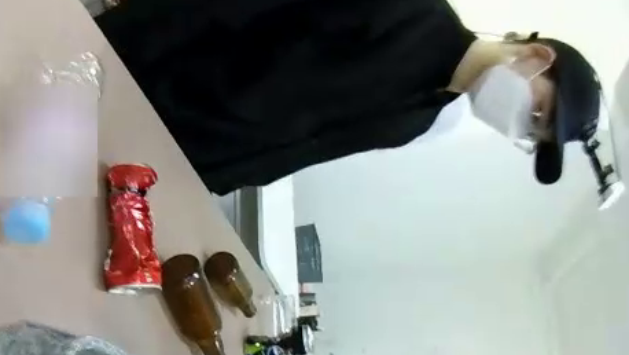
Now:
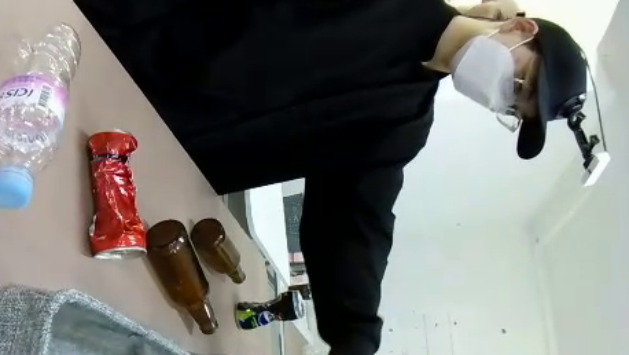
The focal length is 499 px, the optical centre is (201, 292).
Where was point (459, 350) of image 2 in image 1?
out of view
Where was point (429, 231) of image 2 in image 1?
[439, 266]
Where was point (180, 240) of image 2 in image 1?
[195, 275]
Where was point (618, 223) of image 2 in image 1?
[628, 263]
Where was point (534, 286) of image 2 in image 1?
[542, 324]
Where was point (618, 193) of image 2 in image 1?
out of view
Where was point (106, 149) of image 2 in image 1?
[125, 182]
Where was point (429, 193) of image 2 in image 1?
[440, 228]
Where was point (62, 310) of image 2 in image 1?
out of view
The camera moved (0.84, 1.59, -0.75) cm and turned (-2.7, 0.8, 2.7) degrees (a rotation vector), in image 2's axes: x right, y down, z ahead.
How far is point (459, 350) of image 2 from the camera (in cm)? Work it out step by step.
In image 1: out of view, so can't triangulate
Depth ≈ 347.1 cm
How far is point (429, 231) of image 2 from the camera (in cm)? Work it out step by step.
In image 1: (439, 266)
Lens distortion: too large to triangulate
Depth ≈ 370.6 cm
